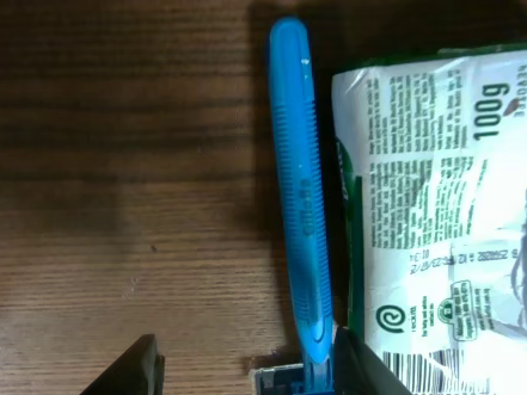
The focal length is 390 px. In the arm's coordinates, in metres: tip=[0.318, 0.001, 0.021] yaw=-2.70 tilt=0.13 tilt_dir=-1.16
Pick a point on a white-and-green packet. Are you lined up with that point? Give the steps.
White-and-green packet: at (472, 125)
Spot straight below the gripper: (231, 294)
Gap right in the picture ≈ 0.048 m
Gap up in the picture ≈ 0.056 m
Picture right, in the arm's axes = (cos(yaw), sin(yaw)) = (cos(-2.70), sin(-2.70)) = (-0.904, -0.427)
Picture up, in the arm's axes = (-sin(yaw), cos(yaw)) = (0.427, -0.904)
Move = gap right * picture right + gap up * picture up = 0.048 * (-0.904, -0.427) + 0.056 * (0.427, -0.904) = (-0.019, -0.071) m
New position = tip + move = (0.318, 0.001) + (-0.019, -0.071) = (0.299, -0.070) m
Distance to move = sqrt((-0.019)^2 + (-0.071)^2) = 0.073 m
Lined up (within 0.02 m)? 0.073 >= 0.02, so no
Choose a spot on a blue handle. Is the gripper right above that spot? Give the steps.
Blue handle: at (292, 93)
Spot straight below the gripper: (231, 294)
Gap right in the picture ≈ 0.015 m
Gap up in the picture ≈ 0.062 m
Picture right, in the arm's axes = (cos(yaw), sin(yaw)) = (cos(-2.70), sin(-2.70)) = (-0.904, -0.427)
Picture up, in the arm's axes = (-sin(yaw), cos(yaw)) = (0.427, -0.904)
Move = gap right * picture right + gap up * picture up = 0.015 * (-0.904, -0.427) + 0.062 * (0.427, -0.904) = (0.013, -0.062) m
New position = tip + move = (0.318, 0.001) + (0.013, -0.062) = (0.331, -0.061) m
Distance to move = sqrt(0.013^2 + (-0.062)^2) = 0.063 m
Lined up (within 0.02 m)? 0.063 >= 0.02, so no
